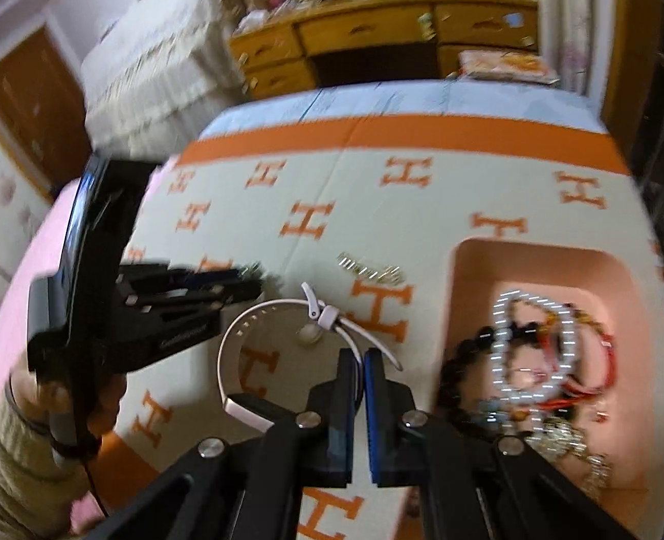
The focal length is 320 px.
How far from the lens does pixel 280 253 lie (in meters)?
0.282

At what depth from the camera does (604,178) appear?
0.700ft

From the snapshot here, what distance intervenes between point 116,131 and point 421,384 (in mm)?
2234

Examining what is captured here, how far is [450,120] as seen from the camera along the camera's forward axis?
0.324 metres

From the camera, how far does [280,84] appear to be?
1143 millimetres

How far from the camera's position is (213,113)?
1.252 metres

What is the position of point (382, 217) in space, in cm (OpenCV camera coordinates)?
(4.4, -4.6, 26.8)

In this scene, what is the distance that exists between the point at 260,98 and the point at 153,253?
115.4cm

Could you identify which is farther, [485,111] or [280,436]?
[485,111]

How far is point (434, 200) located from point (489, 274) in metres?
0.094

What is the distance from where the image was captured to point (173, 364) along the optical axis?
252 mm

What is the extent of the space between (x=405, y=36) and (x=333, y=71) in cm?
33.1

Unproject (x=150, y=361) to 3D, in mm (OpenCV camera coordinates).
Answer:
(-95, 46, 138)

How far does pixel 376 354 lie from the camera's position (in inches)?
4.55

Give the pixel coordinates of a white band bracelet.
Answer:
(265, 312)

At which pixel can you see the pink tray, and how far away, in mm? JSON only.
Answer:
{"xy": [465, 256], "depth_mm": 182}

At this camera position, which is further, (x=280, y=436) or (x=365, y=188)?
(x=365, y=188)

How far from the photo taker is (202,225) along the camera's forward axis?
0.349 metres

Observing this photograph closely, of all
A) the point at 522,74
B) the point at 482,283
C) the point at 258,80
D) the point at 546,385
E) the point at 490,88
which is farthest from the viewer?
the point at 258,80
